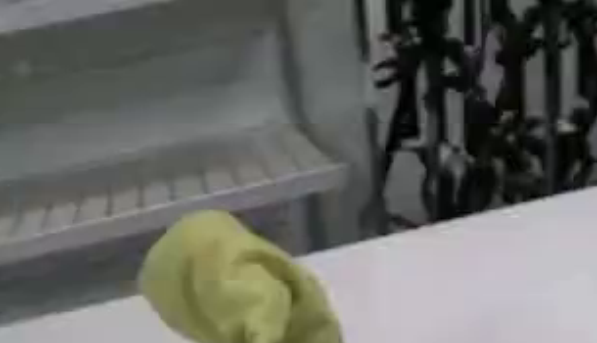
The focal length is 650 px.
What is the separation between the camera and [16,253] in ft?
3.340

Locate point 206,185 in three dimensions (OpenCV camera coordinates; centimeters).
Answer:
(-16.9, 2.5, 116.0)

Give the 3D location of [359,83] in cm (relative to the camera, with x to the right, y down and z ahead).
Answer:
(8.8, -13.3, 101.5)

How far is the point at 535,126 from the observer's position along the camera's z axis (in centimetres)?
138.6

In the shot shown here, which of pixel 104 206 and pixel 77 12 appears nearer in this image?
pixel 77 12

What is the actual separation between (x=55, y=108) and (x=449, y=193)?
81.7 centimetres

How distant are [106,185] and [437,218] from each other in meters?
0.641

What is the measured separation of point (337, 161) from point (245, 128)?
332mm

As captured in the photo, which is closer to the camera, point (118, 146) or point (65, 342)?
point (65, 342)

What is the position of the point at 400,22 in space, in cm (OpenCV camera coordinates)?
(19.8, -29.7, 135.8)

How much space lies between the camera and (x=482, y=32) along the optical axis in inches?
44.73

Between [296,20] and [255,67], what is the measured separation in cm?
17.2

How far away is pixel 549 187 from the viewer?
1359 millimetres

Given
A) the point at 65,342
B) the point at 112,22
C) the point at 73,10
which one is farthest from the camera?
the point at 112,22

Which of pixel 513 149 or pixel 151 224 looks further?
pixel 513 149

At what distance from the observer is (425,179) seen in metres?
1.332

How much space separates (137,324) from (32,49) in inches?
35.51

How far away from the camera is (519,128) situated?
1339mm

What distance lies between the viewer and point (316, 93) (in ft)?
4.095

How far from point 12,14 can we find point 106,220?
1.157 feet

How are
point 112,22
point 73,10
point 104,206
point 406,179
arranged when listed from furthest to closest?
point 406,179 > point 112,22 > point 104,206 > point 73,10

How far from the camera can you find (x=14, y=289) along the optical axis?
1357mm

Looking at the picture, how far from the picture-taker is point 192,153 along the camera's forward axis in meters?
1.342
